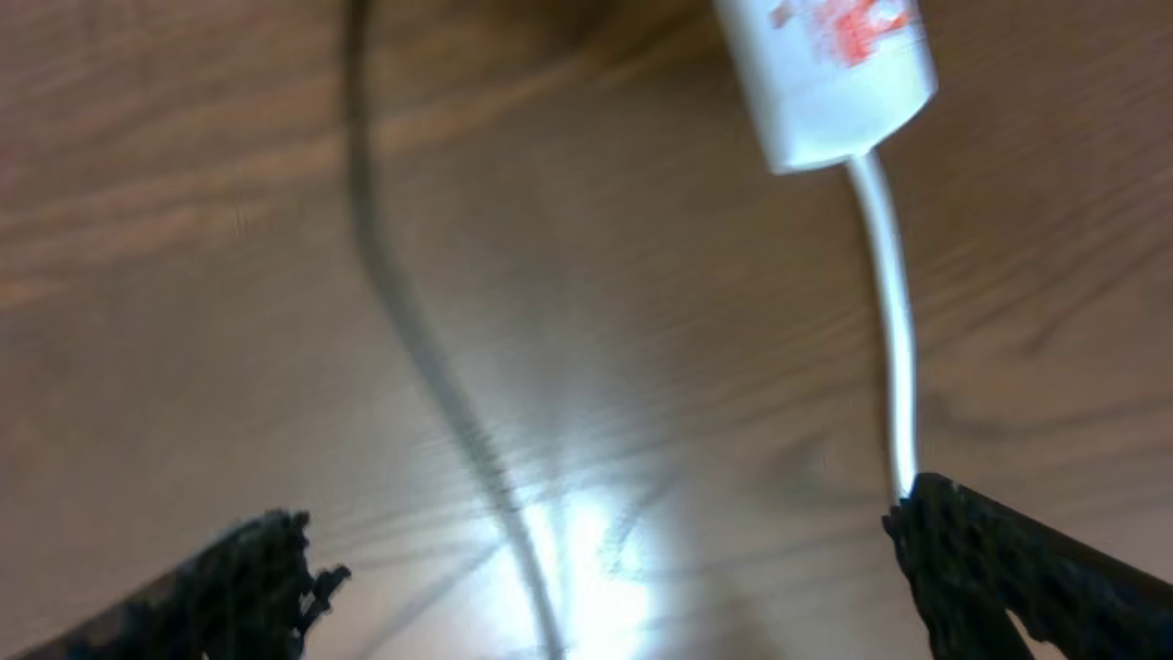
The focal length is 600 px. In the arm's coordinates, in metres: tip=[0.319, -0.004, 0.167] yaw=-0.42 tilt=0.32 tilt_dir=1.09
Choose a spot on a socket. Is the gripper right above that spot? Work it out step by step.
Socket: pixel (829, 65)
Spot straight below the gripper: (575, 363)
Error right in the image ≈ 0.098 m
Error up in the image ≈ 0.122 m
Image right, in the arm's axes = (cos(yaw), sin(yaw)) = (cos(-0.42), sin(-0.42)) = (0.913, -0.408)
Image up, in the arm's axes = (-sin(yaw), cos(yaw)) = (0.408, 0.913)
Move = error right × image right + error up × image up = 0.098 × (0.913, -0.408) + 0.122 × (0.408, 0.913) = (0.139, 0.071) m
New position = tip + move = (0.319, -0.004) + (0.139, 0.071) = (0.458, 0.067) m
Length of the move = √(0.139² + 0.071²) = 0.156 m
Lined up (within 0.02 m)? 0.156 ≥ 0.02, so no
